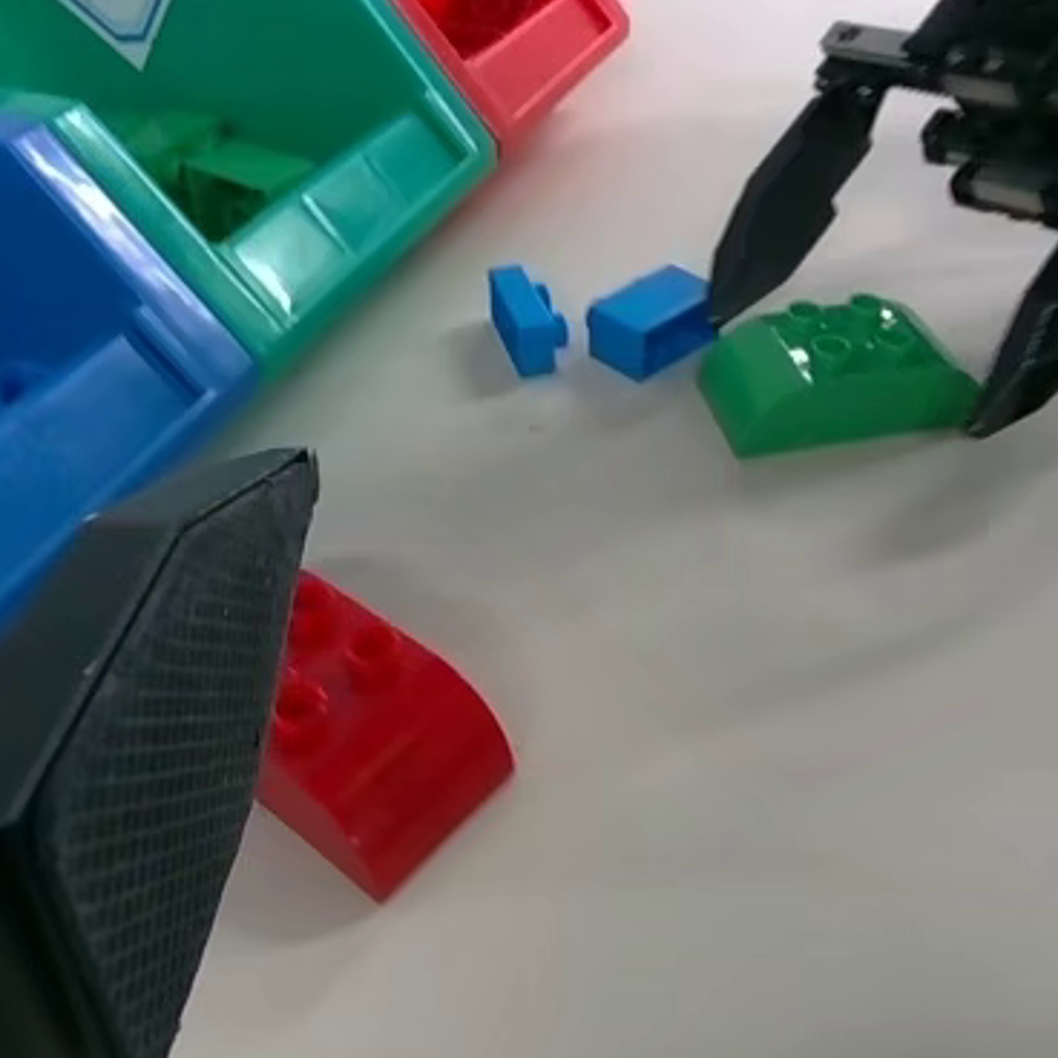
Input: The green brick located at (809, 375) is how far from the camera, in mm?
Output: The green brick located at (809, 375) sits 236 millimetres from the camera.
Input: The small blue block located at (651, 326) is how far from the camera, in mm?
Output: The small blue block located at (651, 326) sits 260 millimetres from the camera.
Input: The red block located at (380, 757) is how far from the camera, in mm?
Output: The red block located at (380, 757) sits 162 millimetres from the camera.
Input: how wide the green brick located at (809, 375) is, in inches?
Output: Measured across, the green brick located at (809, 375) comes to 1.2 inches.
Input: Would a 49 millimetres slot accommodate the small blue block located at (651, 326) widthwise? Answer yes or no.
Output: Yes
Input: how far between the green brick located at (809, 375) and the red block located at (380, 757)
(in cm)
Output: The real-world distance between the green brick located at (809, 375) and the red block located at (380, 757) is approximately 12.0 centimetres.
